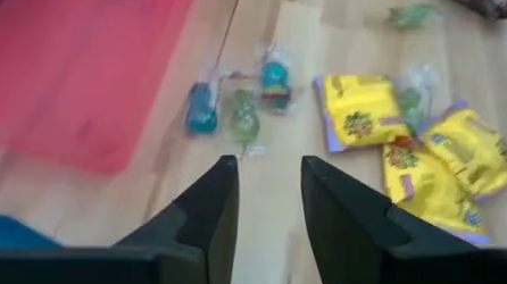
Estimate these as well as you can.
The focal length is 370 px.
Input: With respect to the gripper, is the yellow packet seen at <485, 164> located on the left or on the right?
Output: right
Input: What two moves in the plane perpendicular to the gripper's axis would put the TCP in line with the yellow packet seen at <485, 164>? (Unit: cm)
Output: 18.9 to the right, then 8.8 down
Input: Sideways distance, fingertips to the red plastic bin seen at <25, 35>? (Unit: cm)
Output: 20.2 to the left
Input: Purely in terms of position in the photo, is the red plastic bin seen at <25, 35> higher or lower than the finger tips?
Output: higher
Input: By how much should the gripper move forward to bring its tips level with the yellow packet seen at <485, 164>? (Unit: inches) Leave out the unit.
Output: 6.5
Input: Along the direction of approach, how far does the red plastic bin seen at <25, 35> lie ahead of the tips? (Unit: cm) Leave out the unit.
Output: 23.5
